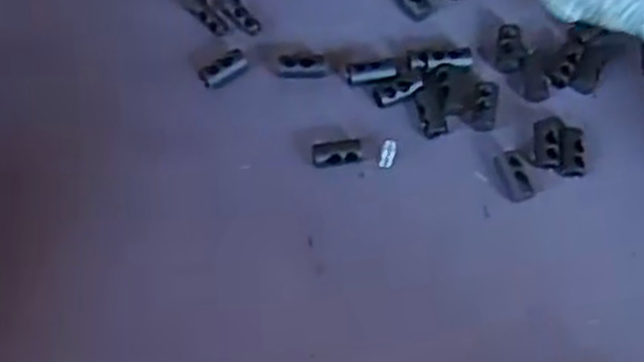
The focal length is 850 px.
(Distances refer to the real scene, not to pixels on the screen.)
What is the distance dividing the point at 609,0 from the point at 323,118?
0.357 ft

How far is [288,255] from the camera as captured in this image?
301 mm

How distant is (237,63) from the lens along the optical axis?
0.32 meters

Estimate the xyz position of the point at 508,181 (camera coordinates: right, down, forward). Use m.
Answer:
(0.068, 0.000, 0.311)

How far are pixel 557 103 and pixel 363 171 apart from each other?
0.08 meters

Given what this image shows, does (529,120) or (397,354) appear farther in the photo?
(529,120)

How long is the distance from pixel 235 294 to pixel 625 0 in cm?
16.2

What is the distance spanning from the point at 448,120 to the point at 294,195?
66 millimetres

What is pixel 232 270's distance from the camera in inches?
11.80

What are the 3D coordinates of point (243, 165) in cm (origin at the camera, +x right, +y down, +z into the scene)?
(-2.9, -0.6, 31.0)

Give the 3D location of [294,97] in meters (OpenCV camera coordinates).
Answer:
(-0.011, -0.032, 0.322)

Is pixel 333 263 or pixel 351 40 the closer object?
pixel 333 263

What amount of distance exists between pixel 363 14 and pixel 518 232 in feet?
0.35

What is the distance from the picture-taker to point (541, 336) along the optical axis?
29.6cm

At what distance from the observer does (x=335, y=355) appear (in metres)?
0.30

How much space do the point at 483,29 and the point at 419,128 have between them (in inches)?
2.12

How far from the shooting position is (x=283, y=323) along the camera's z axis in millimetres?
298

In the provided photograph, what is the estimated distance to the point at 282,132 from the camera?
31.6 centimetres

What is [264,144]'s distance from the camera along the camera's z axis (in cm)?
31.4

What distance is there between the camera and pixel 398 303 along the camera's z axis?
11.77 inches
